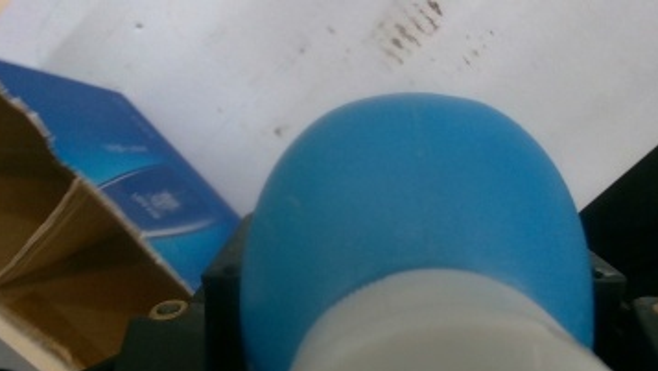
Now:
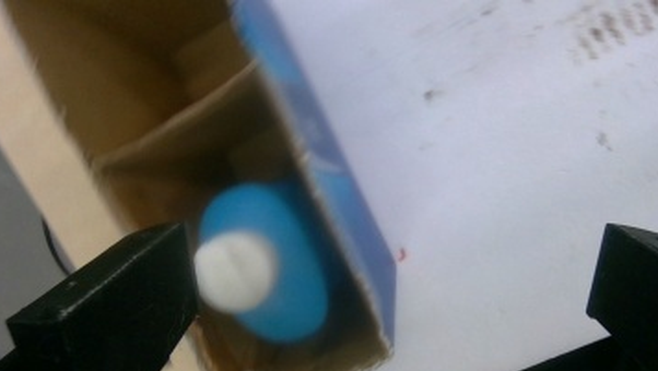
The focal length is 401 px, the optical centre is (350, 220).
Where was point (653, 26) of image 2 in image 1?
[437, 25]
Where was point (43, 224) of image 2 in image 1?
hidden
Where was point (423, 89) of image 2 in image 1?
[271, 128]
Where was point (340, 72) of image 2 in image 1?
[198, 134]
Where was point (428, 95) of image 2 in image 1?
[277, 131]
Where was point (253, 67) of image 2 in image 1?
[75, 184]
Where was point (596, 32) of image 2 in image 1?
[396, 41]
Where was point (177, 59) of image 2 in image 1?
[58, 163]
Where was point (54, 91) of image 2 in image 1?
out of view
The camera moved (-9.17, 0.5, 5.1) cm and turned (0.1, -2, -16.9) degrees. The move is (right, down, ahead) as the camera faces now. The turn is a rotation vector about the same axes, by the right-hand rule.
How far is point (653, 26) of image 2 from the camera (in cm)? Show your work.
In image 1: (437, 25)
Lens distortion: small
With the camera's turn undone = (437, 25) rotated by (-0.1, 2, 16.9) degrees = (505, 60)
Disparity in x = 505 - 653 = -148 px
Pixels from centre = 505 - 350 = 155 px
Depth = (focal length * move right - pixels from centre * move ahead) / disparity = (401 * (-9.17) - 155 * 5.1) / (-148) = (-3677.17 - 790.5) / (-148) = -4467.67 / (-148) = 30.2 cm
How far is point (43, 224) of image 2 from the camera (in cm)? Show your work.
In image 1: hidden, so can't triangulate
Depth by eye: about 102.0 cm
